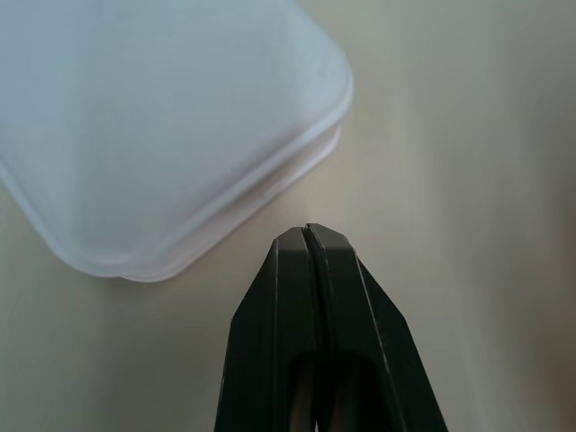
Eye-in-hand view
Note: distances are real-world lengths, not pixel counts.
Q1. From the point at <27, 206>, how far is the point at <215, 173>? Reply in plain English.
A1. Just about 2 in.

Q2. Is it the case that the point at <381, 292> lies farther from the camera than the point at <320, 98>? Reply YES or NO.
A2. NO

Q3. In this picture, how far from the camera is the point at <260, 118>? Reply in plain English.
A3. It's roughly 4 in from the lens.

Q4. Which has the lower depth value, the point at <215, 173> or the point at <309, 187>? Reply in plain English.
A4. Pretty sure it's the point at <215, 173>.

Q5. The point at <322, 104> is how far from the camera? Reply in plain English.
A5. Close to 4 in.

